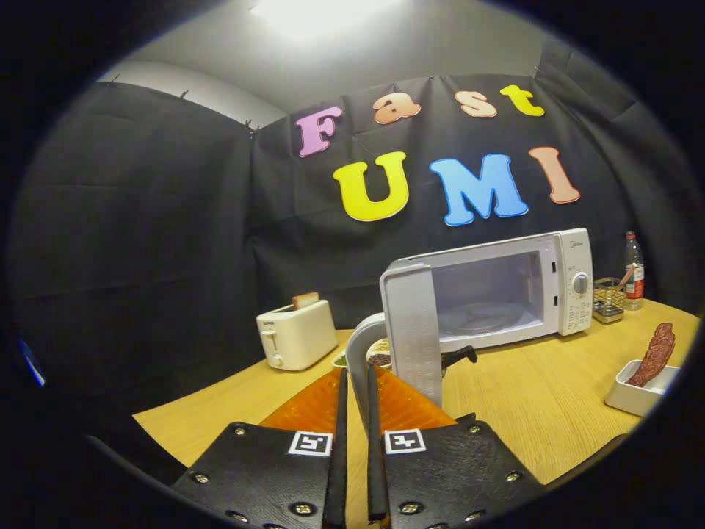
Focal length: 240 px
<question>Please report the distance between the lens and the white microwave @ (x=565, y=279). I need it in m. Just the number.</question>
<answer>0.31</answer>
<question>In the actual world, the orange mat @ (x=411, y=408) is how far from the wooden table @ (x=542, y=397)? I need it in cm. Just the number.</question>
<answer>29</answer>
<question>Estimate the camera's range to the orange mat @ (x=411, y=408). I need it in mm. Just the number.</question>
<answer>88</answer>
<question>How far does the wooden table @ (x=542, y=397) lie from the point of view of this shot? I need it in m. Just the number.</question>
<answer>0.20</answer>
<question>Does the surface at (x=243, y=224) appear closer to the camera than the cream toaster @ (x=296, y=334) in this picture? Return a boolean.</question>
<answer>false</answer>
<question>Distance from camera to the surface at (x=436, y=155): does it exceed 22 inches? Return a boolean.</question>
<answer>true</answer>
